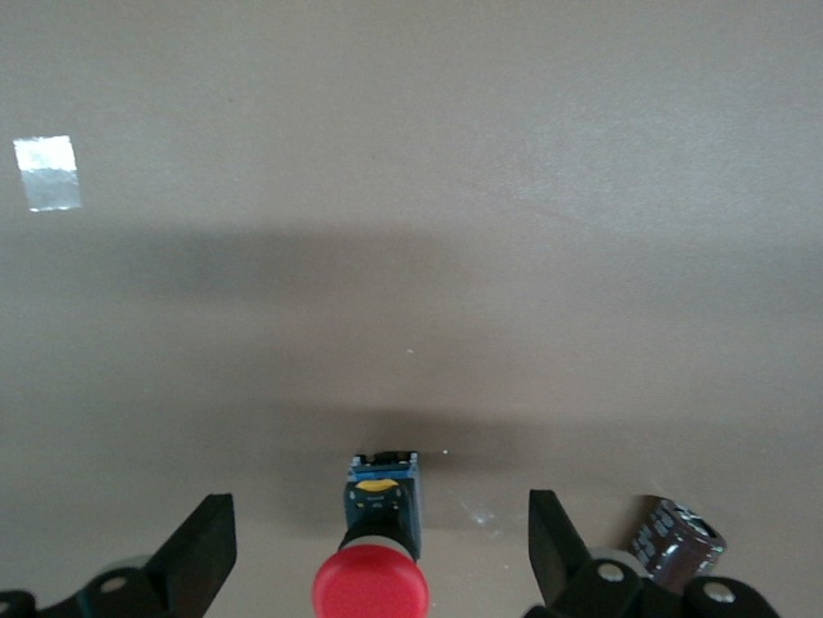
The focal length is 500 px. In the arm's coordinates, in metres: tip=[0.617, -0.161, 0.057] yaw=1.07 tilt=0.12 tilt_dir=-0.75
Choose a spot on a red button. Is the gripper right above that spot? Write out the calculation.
Red button: at (367, 580)
Where the gripper would land: (397, 420)
Gap right in the picture ≈ -0.005 m
Gap up in the picture ≈ -0.020 m
Picture right, in the arm's axes = (cos(yaw), sin(yaw)) = (cos(1.07), sin(1.07)) = (0.480, 0.877)
Picture up, in the arm's axes = (-sin(yaw), cos(yaw)) = (-0.877, 0.480)
Move = gap right × picture right + gap up × picture up = -0.005 × (0.480, 0.877) + (-0.020) × (-0.877, 0.480) = (0.015, -0.014) m
New position = tip + move = (0.617, -0.161) + (0.015, -0.014) = (0.632, -0.175) m
Length of the move = √(0.015² + (-0.014)²) = 0.021 m
Lined up (within 0.02 m)? 0.021 ≥ 0.02, so no
